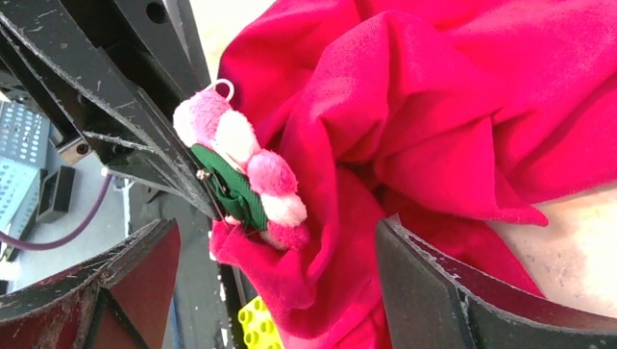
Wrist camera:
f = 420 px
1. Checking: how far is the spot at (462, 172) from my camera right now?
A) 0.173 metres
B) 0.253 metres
A
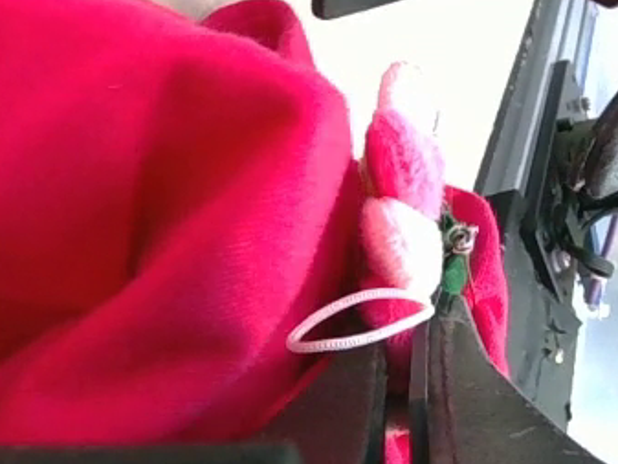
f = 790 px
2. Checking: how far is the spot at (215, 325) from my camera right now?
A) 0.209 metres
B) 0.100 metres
B
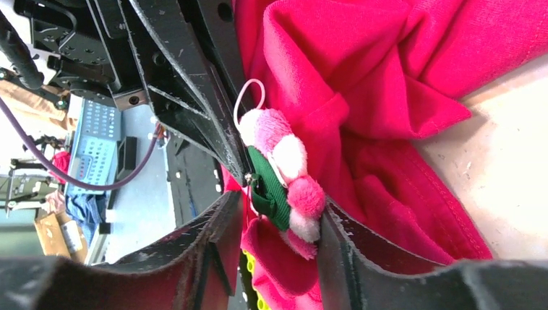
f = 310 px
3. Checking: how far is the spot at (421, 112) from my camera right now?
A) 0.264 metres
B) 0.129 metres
B
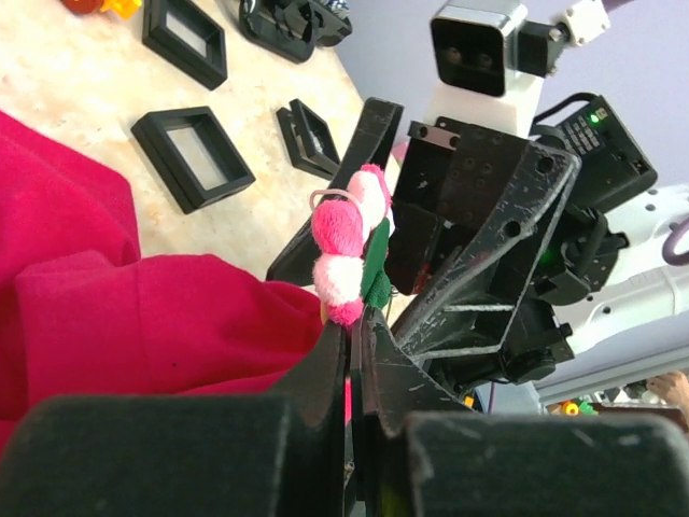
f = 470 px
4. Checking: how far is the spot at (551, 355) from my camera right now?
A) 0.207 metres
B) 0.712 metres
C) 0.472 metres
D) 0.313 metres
C
